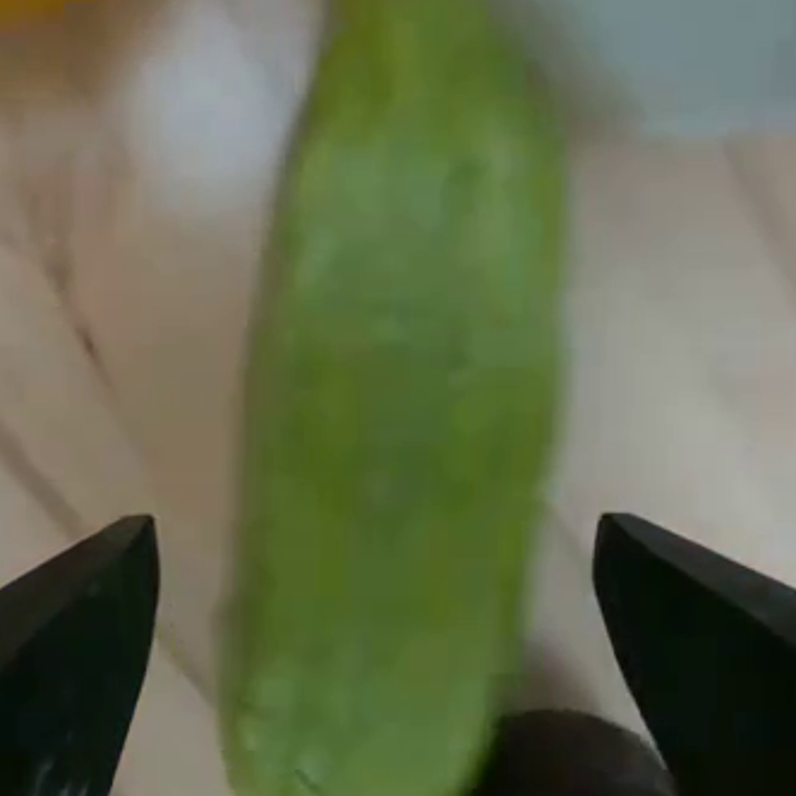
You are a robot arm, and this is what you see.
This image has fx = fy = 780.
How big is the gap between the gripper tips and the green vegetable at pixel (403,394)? 2.6 cm
